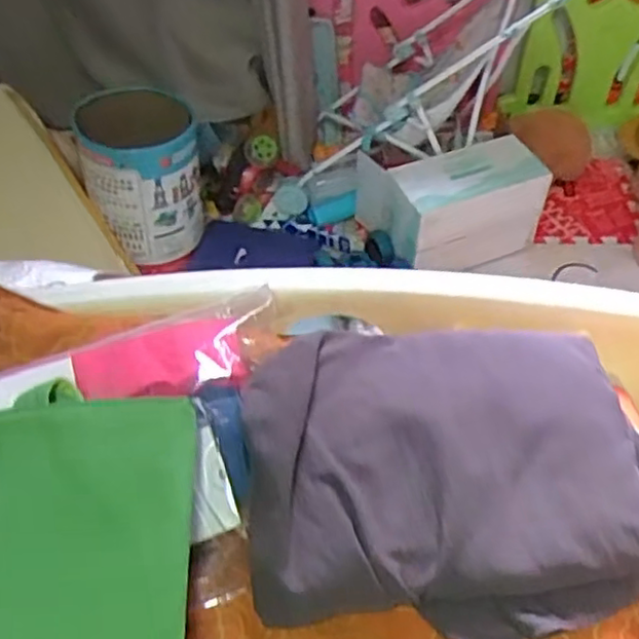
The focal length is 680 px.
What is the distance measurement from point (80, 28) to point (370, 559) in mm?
1421

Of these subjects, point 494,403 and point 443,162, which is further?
point 443,162

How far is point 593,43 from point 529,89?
6.53 inches

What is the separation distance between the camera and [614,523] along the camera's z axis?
454 millimetres

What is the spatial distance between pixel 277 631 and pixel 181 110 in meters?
1.109

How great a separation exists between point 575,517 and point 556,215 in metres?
1.159

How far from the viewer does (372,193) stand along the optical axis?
1.399m

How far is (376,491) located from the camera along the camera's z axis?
1.516ft

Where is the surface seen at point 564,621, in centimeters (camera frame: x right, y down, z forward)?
(15.8, 19.4, 44.1)

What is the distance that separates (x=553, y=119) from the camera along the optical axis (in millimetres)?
1496

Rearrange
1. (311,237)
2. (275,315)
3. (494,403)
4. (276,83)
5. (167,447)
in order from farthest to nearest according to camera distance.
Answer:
(276,83)
(311,237)
(275,315)
(494,403)
(167,447)

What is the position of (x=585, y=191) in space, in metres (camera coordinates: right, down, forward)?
(0.605, -0.291, 1.558)

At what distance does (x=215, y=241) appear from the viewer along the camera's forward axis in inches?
53.69

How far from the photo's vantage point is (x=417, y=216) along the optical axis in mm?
1245

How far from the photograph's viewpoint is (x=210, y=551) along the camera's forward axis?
46.3 centimetres

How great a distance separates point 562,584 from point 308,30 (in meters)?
1.336

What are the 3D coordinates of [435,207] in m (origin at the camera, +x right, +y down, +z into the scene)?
(0.204, -0.198, 1.205)

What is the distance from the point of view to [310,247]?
4.558 feet

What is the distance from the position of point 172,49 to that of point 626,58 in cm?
104.6

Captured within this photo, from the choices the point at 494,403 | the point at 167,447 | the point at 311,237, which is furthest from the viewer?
the point at 311,237

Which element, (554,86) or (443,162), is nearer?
(443,162)

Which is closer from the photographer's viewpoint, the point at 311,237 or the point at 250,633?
the point at 250,633

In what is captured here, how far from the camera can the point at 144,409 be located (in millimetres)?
452
